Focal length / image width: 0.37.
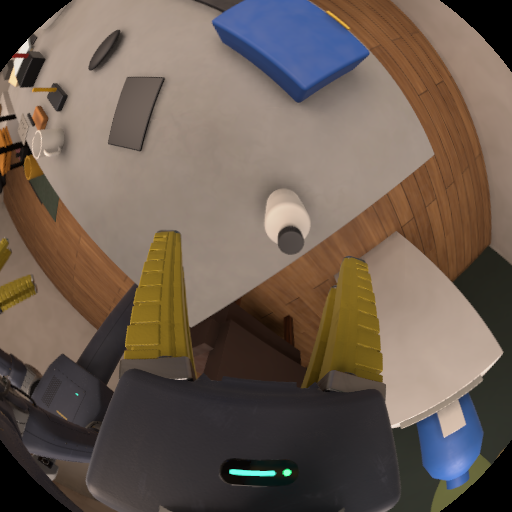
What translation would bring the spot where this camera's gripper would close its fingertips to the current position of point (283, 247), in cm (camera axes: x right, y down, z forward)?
(2.9, -1.8, 8.0)

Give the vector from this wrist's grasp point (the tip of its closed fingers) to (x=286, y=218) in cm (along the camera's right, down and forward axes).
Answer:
(3.7, -5.8, 10.0)

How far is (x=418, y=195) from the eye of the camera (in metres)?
0.962

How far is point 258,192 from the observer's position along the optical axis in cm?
36.9

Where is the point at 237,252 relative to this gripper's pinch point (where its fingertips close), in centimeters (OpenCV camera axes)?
(-4.7, -1.6, 29.8)

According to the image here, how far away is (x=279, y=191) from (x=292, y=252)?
0.158 meters

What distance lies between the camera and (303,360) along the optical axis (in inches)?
79.12

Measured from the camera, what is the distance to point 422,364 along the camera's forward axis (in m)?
0.484

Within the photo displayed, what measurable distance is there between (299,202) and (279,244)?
0.096 metres

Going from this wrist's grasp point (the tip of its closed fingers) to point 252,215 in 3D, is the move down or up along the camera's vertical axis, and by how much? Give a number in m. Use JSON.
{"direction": "up", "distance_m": 0.094}

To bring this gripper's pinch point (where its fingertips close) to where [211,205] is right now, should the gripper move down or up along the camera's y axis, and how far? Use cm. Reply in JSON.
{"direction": "up", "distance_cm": 11.6}

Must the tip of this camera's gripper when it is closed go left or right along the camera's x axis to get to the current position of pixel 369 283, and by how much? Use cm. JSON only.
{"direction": "right", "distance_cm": 6.8}

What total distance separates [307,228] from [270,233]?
0.054m

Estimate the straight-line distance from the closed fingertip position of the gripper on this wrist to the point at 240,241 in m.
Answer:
0.288

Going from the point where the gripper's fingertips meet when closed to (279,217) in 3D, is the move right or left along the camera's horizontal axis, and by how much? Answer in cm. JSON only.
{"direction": "right", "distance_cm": 2.8}

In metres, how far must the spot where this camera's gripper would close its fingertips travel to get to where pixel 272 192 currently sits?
0.261

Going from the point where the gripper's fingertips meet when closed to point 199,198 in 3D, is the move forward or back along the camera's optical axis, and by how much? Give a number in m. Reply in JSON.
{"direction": "forward", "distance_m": 0.238}

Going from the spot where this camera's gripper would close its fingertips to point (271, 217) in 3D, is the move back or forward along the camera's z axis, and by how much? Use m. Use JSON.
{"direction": "forward", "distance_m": 0.115}

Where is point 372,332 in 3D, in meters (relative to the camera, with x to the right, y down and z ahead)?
(0.054, 0.036, 0.072)

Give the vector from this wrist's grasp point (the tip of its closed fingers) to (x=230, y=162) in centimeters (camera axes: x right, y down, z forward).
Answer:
(-5.4, -19.3, 19.5)
